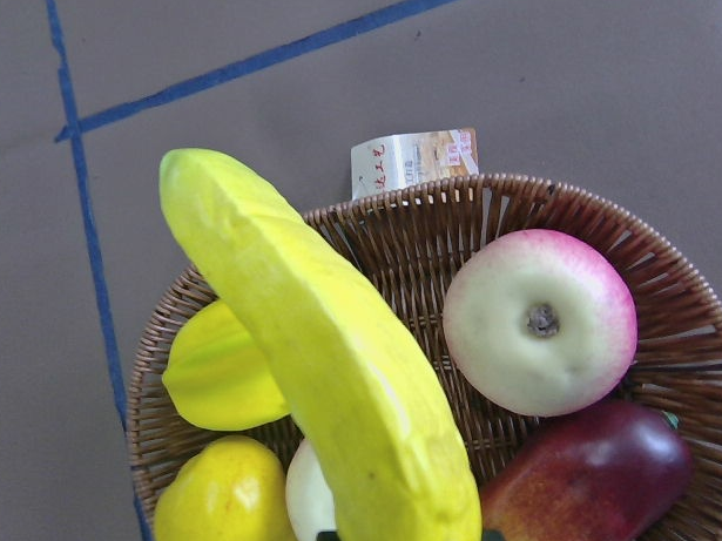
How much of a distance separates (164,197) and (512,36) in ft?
0.77

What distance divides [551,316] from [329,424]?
129 mm

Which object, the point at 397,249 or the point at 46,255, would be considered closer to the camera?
the point at 397,249

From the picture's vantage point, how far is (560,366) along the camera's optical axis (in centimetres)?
21.7

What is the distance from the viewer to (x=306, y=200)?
332 millimetres

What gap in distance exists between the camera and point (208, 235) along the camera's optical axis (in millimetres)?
136

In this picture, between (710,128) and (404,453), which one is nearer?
(404,453)

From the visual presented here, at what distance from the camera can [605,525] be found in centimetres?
22.7

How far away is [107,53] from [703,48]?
14.35 inches

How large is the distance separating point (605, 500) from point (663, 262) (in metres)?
0.11

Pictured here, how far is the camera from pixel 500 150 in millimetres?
303

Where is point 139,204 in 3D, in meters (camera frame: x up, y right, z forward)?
(0.044, -0.149, 0.363)

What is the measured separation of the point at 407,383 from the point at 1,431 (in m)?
0.40

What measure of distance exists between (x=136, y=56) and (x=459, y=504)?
14.21 inches

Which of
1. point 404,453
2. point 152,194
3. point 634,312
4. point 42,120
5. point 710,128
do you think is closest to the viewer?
point 404,453

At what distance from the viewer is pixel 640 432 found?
231 mm

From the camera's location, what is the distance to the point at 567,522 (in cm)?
23.1

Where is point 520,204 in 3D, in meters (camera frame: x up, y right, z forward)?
(0.032, 0.078, 0.265)

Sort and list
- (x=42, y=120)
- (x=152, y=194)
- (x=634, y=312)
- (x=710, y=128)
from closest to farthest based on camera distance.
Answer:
(x=634, y=312) < (x=710, y=128) < (x=152, y=194) < (x=42, y=120)

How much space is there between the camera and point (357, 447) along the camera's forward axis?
4.61 inches

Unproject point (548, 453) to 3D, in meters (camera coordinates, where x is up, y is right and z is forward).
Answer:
(-0.081, 0.083, 0.240)

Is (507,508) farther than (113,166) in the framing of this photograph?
No

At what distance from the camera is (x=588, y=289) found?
0.711 feet
